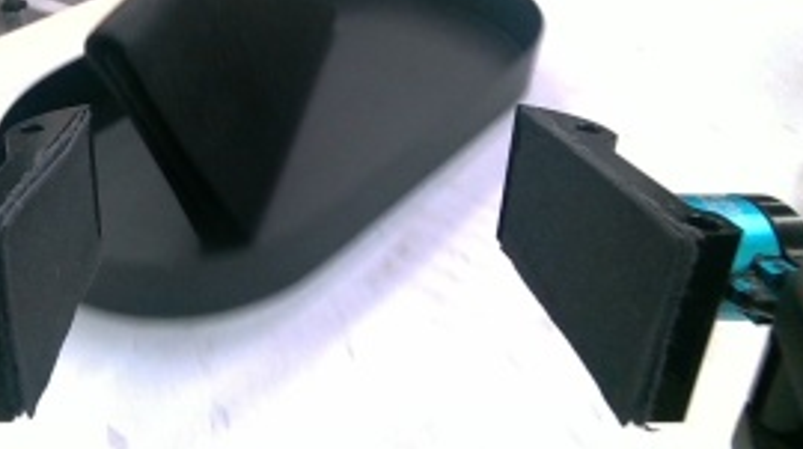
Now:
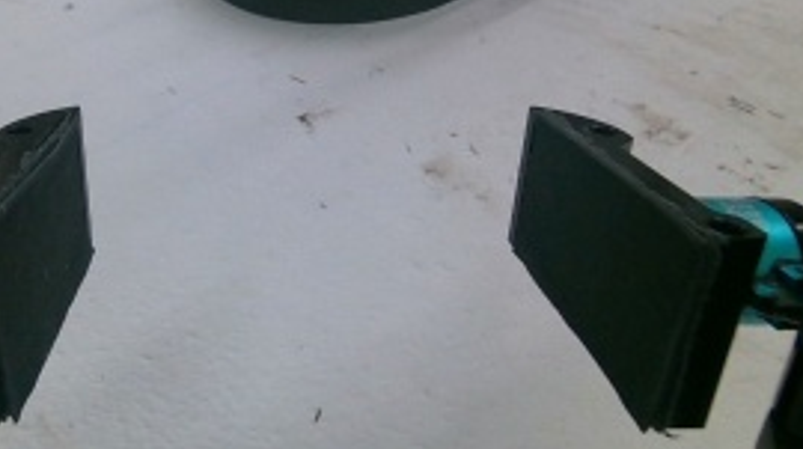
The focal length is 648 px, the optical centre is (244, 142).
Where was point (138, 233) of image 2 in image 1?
out of view
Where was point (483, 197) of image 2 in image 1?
out of view
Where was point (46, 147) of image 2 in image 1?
on the gripper
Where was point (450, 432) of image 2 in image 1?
out of view
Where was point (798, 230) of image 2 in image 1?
on the gripper
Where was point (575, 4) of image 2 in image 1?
[454, 281]
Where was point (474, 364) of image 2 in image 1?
out of view
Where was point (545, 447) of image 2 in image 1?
out of view
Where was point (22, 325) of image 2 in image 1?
on the gripper
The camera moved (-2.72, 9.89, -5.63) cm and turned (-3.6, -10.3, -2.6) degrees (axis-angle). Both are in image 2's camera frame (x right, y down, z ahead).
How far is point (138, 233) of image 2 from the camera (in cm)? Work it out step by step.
Same point in image 1: out of view, so can't triangulate
Depth ~ 20.4 cm
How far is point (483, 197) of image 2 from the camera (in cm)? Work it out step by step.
Same point in image 1: out of view, so can't triangulate
Depth ~ 19.8 cm
